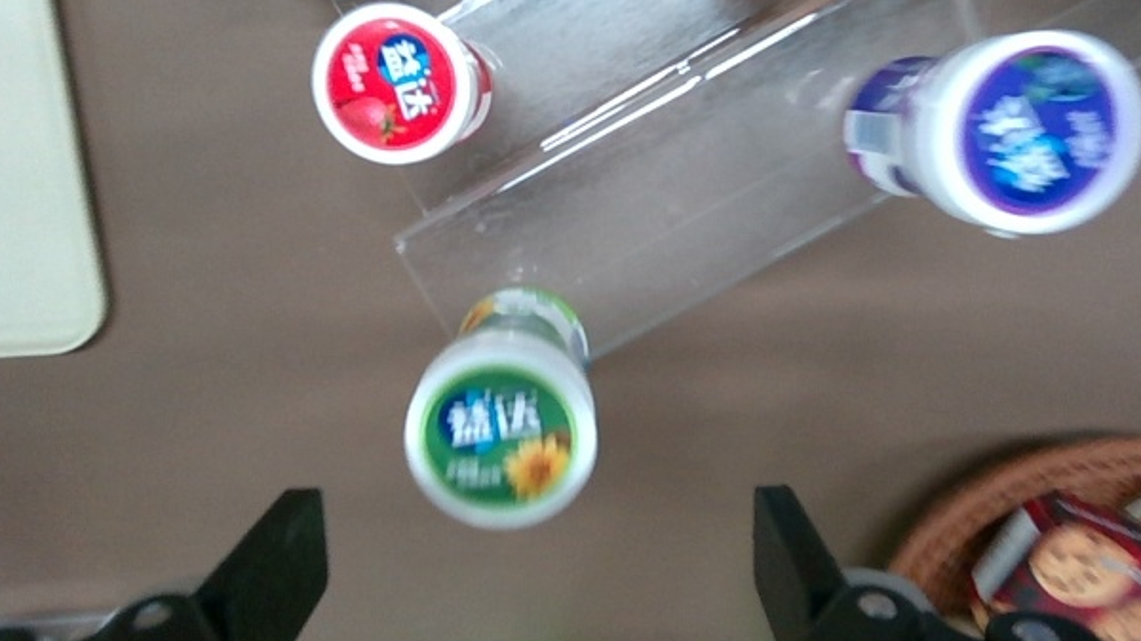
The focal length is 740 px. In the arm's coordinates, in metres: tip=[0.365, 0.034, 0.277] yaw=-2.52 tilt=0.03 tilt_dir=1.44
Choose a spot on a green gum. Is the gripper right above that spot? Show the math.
Green gum: at (501, 425)
Spot straight below the gripper: (562, 404)
Gap right in the image ~ -0.018 m
Gap up in the image ~ -0.004 m
Image right, in the arm's axes = (cos(yaw), sin(yaw)) = (cos(-2.52), sin(-2.52)) = (-0.813, -0.582)
Image up, in the arm's axes = (-sin(yaw), cos(yaw)) = (0.582, -0.813)
Move = gap right * image right + gap up * image up = -0.018 * (-0.813, -0.582) + (-0.004) * (0.582, -0.813) = (0.012, 0.014) m
Target = tip + move = (0.365, 0.034) + (0.012, 0.014) = (0.377, 0.048) m
Distance to move = sqrt(0.012**2 + 0.014**2) = 0.018 m
Lined up (within 0.02 m)? 0.018 < 0.02, so yes
